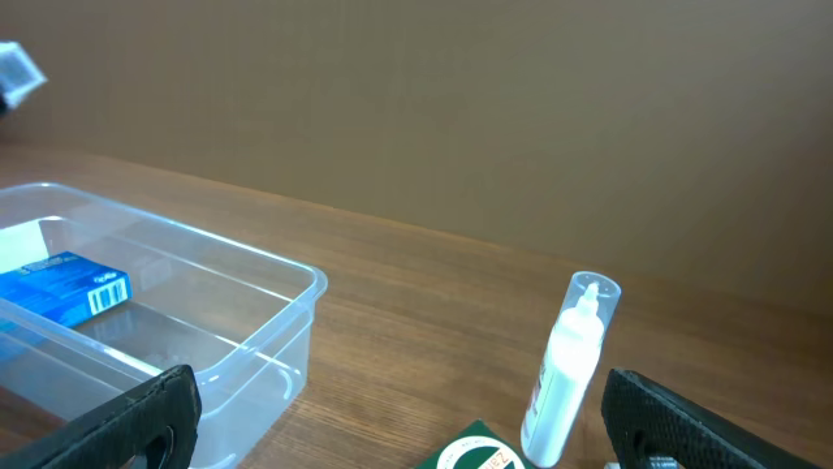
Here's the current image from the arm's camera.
- Tell me the end-effector-frame translation to the green box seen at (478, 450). In mm, please.
- right 42 mm / down 168 mm / forward 117 mm
- Along the approach direction, how far is the container seen at (218, 313) past the fingertips, in mm?
- 236 mm
- Must the end effector translate rightward to align with the container seen at (218, 313)?
- nope
